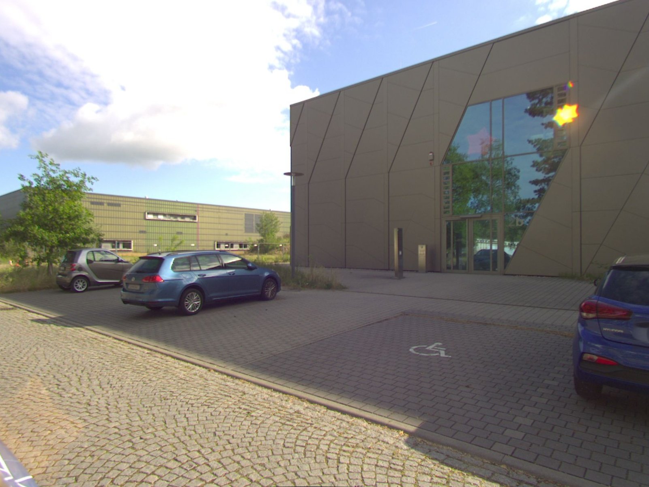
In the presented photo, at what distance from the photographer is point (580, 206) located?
15.6 metres

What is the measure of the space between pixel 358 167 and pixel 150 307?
50.2ft

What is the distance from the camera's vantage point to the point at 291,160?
2522 cm

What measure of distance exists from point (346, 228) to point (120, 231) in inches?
2341

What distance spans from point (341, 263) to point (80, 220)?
12.9 m

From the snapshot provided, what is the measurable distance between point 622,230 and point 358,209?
1142 cm

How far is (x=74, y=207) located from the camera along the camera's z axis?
1705 cm

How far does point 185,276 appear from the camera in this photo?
9330 millimetres

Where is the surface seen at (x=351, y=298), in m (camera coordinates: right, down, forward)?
(0.78, 1.53, 11.57)

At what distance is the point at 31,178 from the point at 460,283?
18256mm

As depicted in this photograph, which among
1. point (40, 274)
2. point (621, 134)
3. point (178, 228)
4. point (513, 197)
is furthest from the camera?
point (178, 228)

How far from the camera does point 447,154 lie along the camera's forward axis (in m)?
18.9

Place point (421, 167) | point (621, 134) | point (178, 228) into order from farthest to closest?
1. point (178, 228)
2. point (421, 167)
3. point (621, 134)

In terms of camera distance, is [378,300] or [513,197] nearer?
[378,300]

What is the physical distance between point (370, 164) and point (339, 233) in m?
4.06

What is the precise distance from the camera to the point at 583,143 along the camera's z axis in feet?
51.1

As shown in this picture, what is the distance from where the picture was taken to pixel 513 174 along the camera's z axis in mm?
41687

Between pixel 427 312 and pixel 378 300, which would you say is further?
pixel 378 300

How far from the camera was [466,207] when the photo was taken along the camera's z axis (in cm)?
4149

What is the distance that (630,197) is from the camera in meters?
14.7

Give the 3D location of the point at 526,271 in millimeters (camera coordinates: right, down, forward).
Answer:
(8226, 1090, 16725)

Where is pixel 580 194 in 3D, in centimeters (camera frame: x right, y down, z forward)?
(967, -180, 1560)

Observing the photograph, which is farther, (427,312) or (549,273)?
(549,273)
